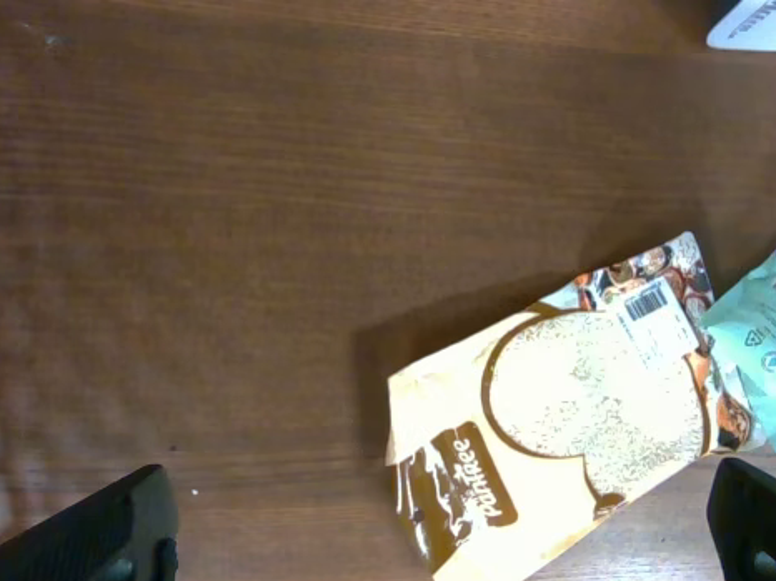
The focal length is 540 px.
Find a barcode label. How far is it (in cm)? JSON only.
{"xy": [641, 305], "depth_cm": 33.2}
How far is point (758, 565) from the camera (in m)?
0.08
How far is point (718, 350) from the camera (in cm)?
33.1
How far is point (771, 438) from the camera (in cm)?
30.7
